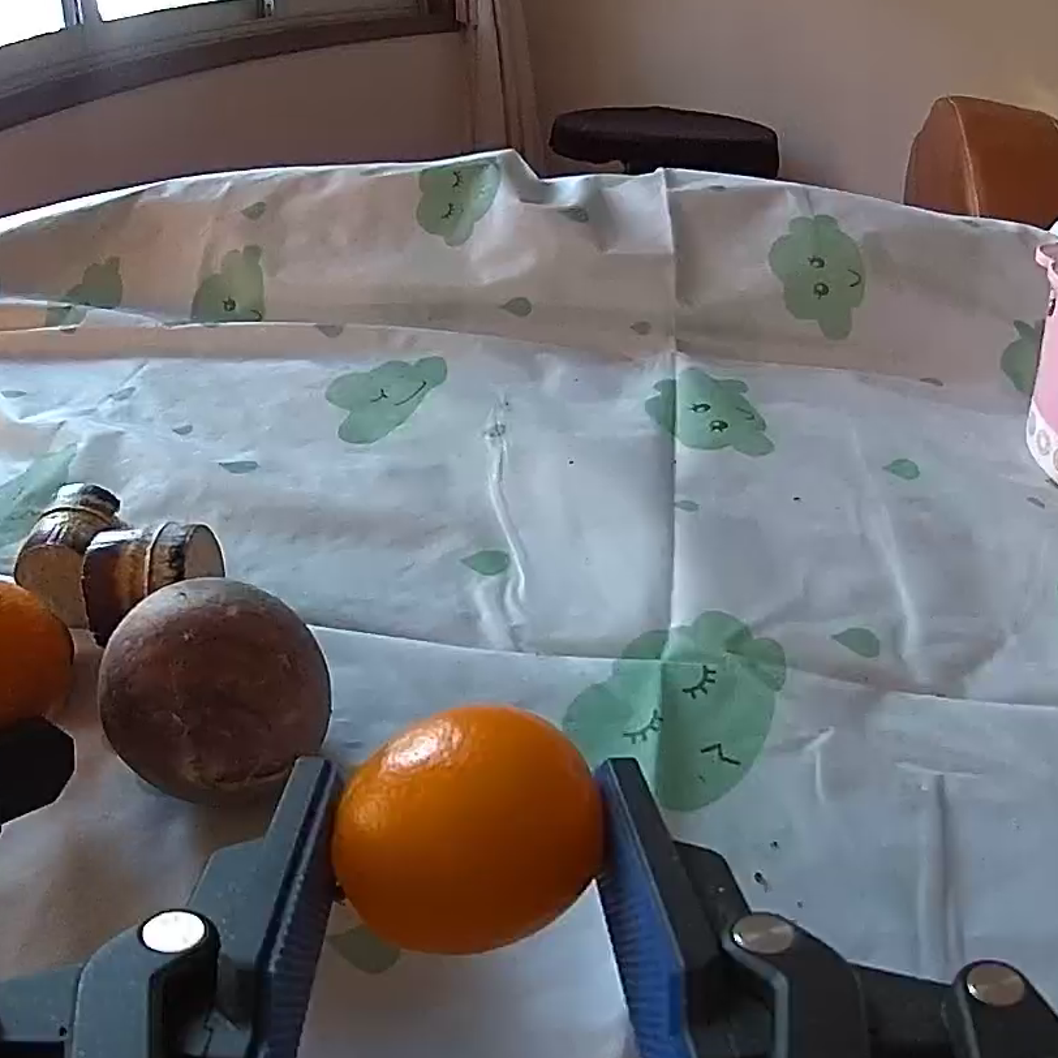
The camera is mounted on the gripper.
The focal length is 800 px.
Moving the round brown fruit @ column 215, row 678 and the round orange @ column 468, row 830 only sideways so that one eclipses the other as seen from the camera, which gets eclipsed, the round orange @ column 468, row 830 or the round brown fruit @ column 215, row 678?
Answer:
the round brown fruit
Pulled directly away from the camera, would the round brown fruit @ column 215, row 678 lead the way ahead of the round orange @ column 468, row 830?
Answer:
yes
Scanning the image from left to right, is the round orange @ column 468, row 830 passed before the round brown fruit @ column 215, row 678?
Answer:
no
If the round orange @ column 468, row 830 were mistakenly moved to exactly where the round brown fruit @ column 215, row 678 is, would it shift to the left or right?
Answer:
left
